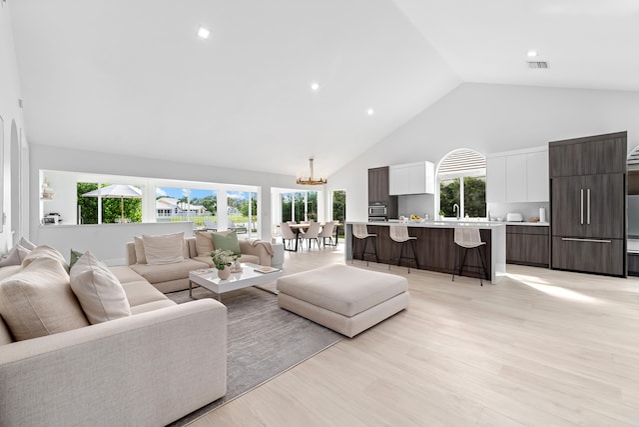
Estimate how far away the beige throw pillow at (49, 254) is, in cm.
231.6
